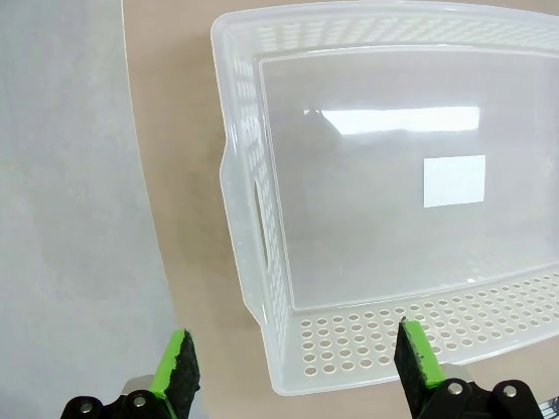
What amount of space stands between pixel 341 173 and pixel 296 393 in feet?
0.473

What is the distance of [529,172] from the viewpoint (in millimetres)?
236

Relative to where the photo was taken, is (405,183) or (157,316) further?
(157,316)

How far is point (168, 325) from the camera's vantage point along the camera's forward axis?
1.242 meters

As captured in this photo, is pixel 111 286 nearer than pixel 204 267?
No

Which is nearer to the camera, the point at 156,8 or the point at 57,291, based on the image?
the point at 156,8

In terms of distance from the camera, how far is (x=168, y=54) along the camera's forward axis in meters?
0.216

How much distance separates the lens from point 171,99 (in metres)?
0.225

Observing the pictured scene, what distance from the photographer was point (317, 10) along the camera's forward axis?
0.142 m

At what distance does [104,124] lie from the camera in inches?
40.36

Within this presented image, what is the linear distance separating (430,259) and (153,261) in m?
1.060

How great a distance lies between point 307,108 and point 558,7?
0.738ft

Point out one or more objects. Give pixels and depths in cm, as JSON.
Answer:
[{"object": "white label", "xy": [455, 179], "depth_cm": 23.9}]

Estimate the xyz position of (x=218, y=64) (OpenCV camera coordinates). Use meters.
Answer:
(-0.027, -0.063, 0.150)

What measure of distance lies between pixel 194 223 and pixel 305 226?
0.077 metres

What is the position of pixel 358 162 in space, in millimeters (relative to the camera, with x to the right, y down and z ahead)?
(52, -31, 237)

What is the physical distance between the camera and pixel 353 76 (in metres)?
0.219

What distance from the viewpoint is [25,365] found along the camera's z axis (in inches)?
52.75
